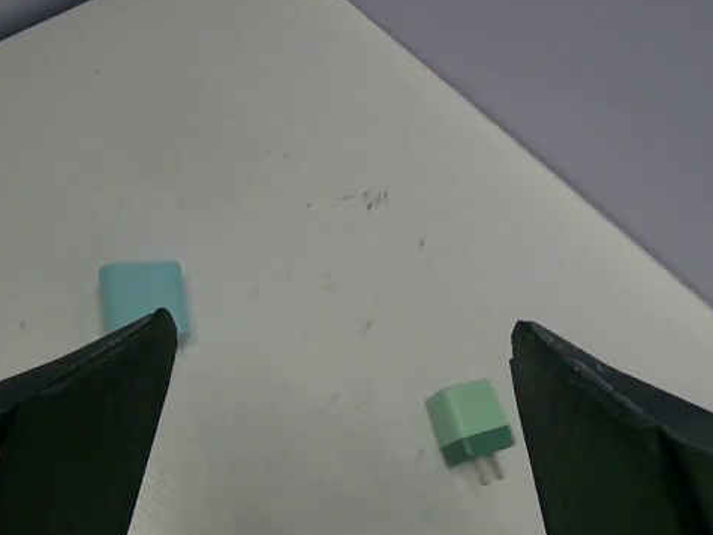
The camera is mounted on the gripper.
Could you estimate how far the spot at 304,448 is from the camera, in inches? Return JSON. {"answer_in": 13}
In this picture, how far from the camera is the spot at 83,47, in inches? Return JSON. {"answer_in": 16}
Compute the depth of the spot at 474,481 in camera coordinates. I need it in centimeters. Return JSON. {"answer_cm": 37}
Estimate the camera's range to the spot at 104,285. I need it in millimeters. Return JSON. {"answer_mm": 309}
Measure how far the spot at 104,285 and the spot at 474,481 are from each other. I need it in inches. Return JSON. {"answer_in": 10}
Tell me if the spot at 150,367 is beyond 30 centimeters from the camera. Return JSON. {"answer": false}
